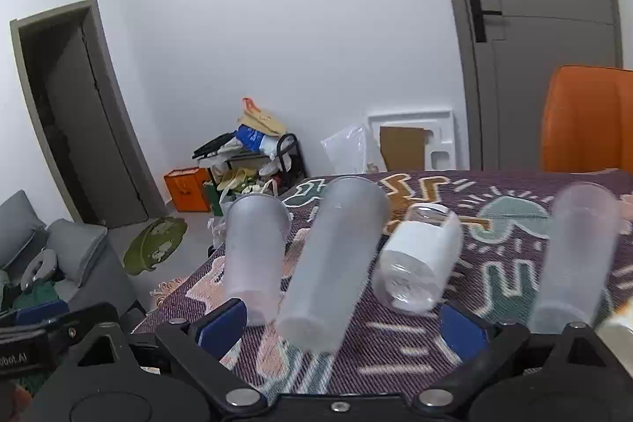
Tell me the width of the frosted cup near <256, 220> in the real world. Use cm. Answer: 6.1 centimetres
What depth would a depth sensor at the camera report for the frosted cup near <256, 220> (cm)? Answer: 36.1 centimetres
